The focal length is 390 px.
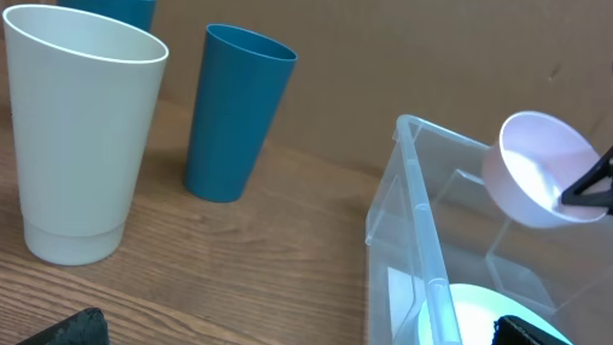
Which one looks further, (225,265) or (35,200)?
(225,265)

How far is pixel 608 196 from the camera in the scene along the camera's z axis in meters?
0.341

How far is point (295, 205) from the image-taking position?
0.470 meters

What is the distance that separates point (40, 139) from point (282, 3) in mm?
390

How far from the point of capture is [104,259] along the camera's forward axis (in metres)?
0.301

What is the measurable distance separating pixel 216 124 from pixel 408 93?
31.1 centimetres

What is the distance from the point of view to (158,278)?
30.4 cm

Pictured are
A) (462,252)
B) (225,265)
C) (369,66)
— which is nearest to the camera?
(225,265)

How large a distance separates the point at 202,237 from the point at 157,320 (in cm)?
10.3

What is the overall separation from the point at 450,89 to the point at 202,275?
16.89 inches

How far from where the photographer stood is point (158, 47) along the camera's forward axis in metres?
0.264

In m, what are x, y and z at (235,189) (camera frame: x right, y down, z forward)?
(-0.076, 0.019, 0.423)

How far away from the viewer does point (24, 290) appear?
255mm

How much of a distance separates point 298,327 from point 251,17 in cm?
41.7

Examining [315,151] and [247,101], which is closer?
[247,101]

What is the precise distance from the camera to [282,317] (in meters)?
0.312

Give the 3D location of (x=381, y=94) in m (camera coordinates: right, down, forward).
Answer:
(0.109, -0.112, 0.575)

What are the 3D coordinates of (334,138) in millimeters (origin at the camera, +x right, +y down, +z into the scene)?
(44, -53, 610)

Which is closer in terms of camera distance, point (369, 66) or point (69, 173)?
point (69, 173)

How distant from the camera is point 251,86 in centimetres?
35.2

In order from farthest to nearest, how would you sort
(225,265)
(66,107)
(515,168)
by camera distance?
1. (515,168)
2. (225,265)
3. (66,107)

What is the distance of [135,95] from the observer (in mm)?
235

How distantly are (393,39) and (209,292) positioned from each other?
41.1 cm
